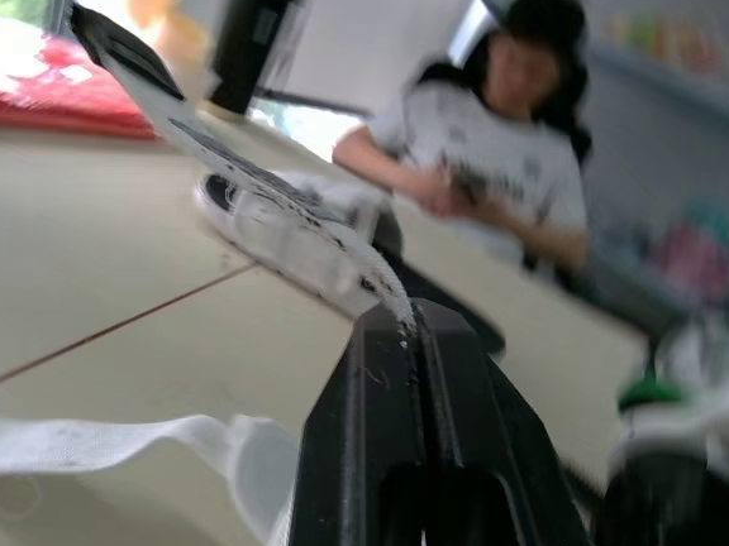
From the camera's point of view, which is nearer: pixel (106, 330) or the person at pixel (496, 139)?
Pixel (106, 330).

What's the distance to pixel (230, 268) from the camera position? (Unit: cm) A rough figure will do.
Approximately 34cm.

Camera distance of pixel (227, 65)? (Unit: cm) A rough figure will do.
Approximately 59cm.

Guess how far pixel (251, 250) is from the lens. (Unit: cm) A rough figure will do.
Approximately 36cm.

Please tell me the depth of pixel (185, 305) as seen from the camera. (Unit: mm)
Approximately 282mm.

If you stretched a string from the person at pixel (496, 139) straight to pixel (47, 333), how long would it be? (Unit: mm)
Approximately 1015mm.

